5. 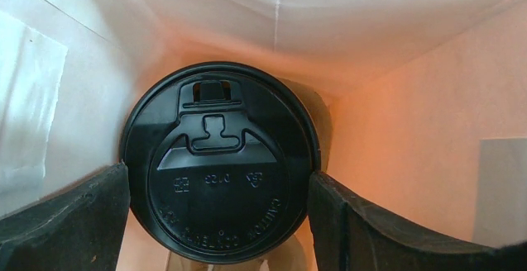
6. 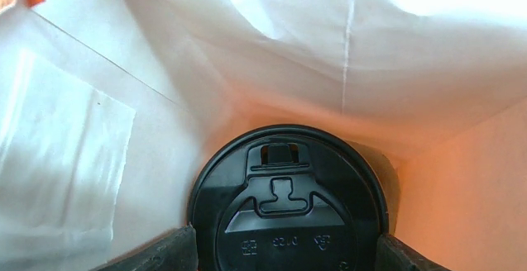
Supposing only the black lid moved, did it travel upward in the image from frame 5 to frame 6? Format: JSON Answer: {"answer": "no"}
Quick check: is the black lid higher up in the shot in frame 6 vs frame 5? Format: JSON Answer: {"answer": "no"}
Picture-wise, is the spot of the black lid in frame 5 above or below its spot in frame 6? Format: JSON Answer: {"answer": "above"}
